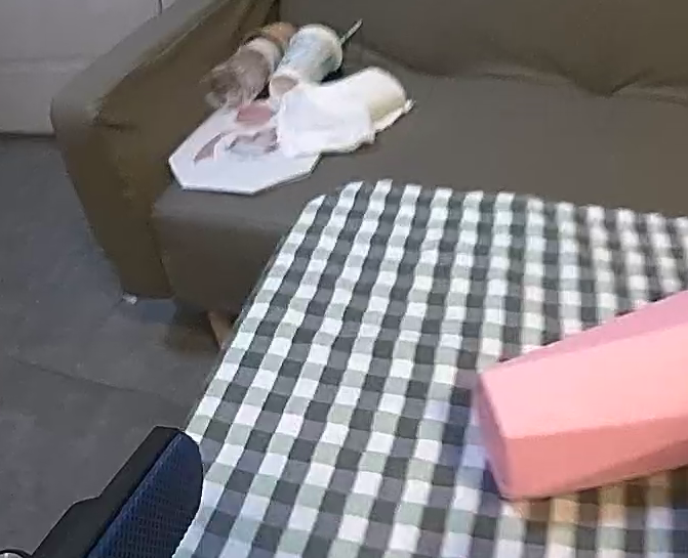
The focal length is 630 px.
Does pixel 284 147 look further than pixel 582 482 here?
Yes

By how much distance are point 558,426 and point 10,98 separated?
1.82 m

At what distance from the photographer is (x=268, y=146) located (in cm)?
84.5

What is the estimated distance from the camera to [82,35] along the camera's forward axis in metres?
1.39

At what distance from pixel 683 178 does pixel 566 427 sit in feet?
2.32

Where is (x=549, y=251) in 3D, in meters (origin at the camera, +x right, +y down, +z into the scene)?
(0.110, -0.015, 0.329)

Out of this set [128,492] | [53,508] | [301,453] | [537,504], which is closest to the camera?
[128,492]

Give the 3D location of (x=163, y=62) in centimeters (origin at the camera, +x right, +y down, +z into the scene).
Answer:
(-25.7, -29.0, 81.0)

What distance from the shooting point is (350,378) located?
27.2 cm

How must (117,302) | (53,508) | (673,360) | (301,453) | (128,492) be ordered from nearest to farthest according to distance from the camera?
(128,492) < (673,360) < (301,453) < (53,508) < (117,302)

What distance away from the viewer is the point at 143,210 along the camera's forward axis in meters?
0.81

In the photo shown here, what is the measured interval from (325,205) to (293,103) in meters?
0.54

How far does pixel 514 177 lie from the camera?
775 millimetres

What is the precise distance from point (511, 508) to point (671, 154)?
2.494 ft

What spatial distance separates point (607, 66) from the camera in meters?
0.94

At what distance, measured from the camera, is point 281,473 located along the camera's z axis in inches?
9.34

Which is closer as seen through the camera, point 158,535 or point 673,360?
point 158,535

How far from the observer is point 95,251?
1.23 metres

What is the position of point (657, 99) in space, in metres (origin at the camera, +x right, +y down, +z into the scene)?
(0.515, -0.301, 0.927)

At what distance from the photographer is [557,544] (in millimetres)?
204

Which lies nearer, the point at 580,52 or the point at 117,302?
the point at 580,52

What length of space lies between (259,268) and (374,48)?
1.569 ft

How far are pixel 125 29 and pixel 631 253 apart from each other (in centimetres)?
134.9
